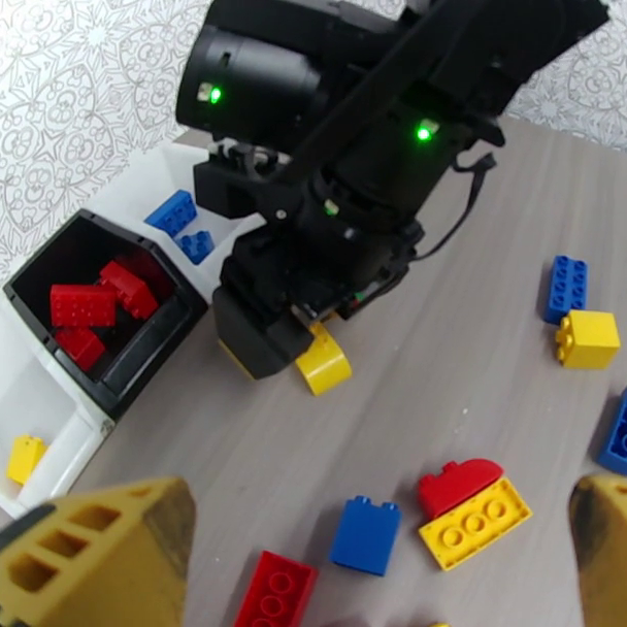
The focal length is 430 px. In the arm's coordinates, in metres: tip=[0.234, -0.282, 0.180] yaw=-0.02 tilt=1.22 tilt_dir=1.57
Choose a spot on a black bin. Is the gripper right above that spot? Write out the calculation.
Black bin: at (88, 242)
Going straight down, the gripper lands at: (389, 572)
Offset right in the image ~ -0.291 m
Offset up in the image ~ 0.254 m
Image right, in the arm's axes = (cos(yaw), sin(yaw)) = (cos(-0.02), sin(-0.02)) = (1.000, -0.020)
Image up, in the arm's axes = (-sin(yaw), cos(yaw)) = (0.020, 1.000)
Move = offset right * image right + offset up * image up = -0.291 * (1.000, -0.020) + 0.254 * (0.020, 1.000) = (-0.286, 0.260) m
New position = tip + move = (0.234, -0.282) + (-0.286, 0.260) = (-0.052, -0.022) m
Distance to move = sqrt((-0.286)**2 + 0.260**2) = 0.387 m
Lined up (within 0.02 m)? 0.387 >= 0.02, so no
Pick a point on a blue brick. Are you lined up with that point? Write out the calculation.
Blue brick: at (365, 536)
Going straight down, the gripper lands at: (389, 572)
Offset right in the image ~ -0.012 m
Offset up in the image ~ 0.021 m
Image right, in the arm's axes = (cos(yaw), sin(yaw)) = (cos(-0.02), sin(-0.02)) = (1.000, -0.020)
Image up, in the arm's axes = (-sin(yaw), cos(yaw)) = (0.020, 1.000)
Move = offset right * image right + offset up * image up = -0.012 * (1.000, -0.020) + 0.021 * (0.020, 1.000) = (-0.012, 0.021) m
New position = tip + move = (0.234, -0.282) + (-0.012, 0.021) = (0.222, -0.261) m
Distance to move = sqrt((-0.012)**2 + 0.021**2) = 0.024 m
Lined up (within 0.02 m)? 0.024 >= 0.02, so no
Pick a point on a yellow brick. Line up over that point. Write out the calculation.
Yellow brick: at (589, 334)
Going straight down, the gripper lands at: (389, 572)
Offset right in the image ~ 0.150 m
Offset up in the image ~ 0.149 m
Image right, in the arm's axes = (cos(yaw), sin(yaw)) = (cos(-0.02), sin(-0.02)) = (1.000, -0.020)
Image up, in the arm's axes = (-sin(yaw), cos(yaw)) = (0.020, 1.000)
Move = offset right * image right + offset up * image up = 0.150 * (1.000, -0.020) + 0.149 * (0.020, 1.000) = (0.153, 0.146) m
New position = tip + move = (0.234, -0.282) + (0.153, 0.146) = (0.387, -0.136) m
Distance to move = sqrt(0.153**2 + 0.146**2) = 0.211 m
Lined up already (within 0.02 m)? 0.211 >= 0.02, so no
